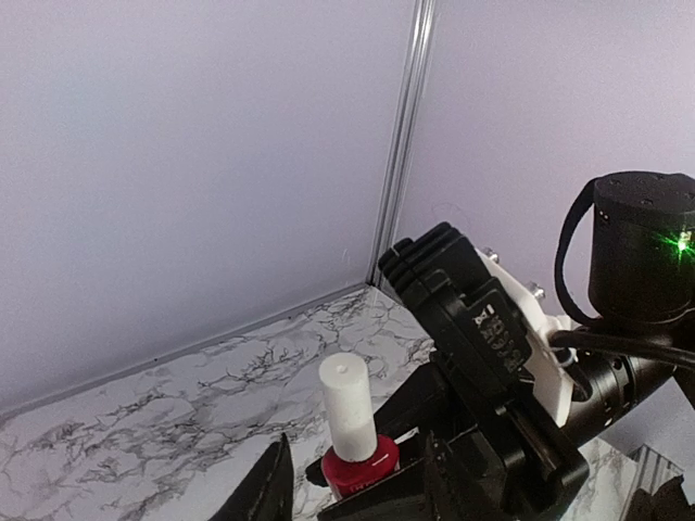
What is the depth value of the white cap at (343,373)? Round it.
Around 11 cm.
Say how far the white cap at (343,373) is from the polish bottle at (361,458). Round it.
Around 4 cm.
check: width of the white cap at (343,373) < 3 cm? Return a boolean.
True
